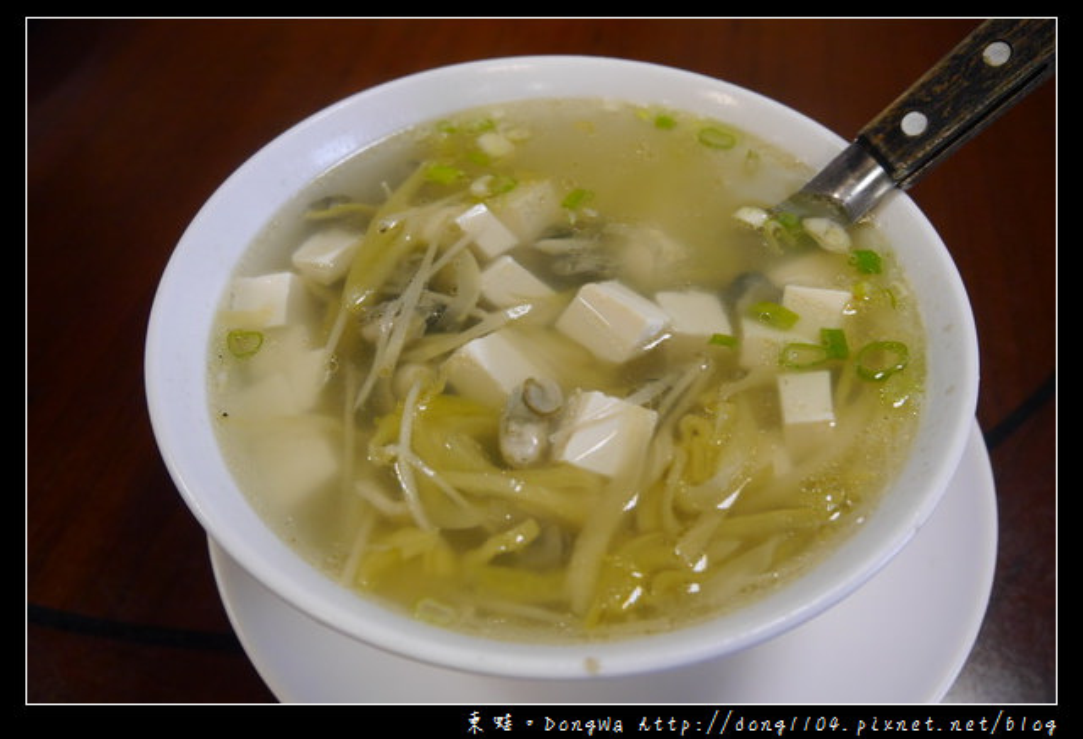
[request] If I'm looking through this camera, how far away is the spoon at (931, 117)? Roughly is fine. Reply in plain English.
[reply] It's roughly 0.26 m from the lens.
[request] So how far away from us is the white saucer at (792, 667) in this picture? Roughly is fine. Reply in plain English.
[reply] The depth is 0.23 m.
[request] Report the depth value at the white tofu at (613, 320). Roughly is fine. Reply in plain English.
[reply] It's 0.26 m away.
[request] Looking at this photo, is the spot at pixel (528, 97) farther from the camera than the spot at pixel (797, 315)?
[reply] Yes
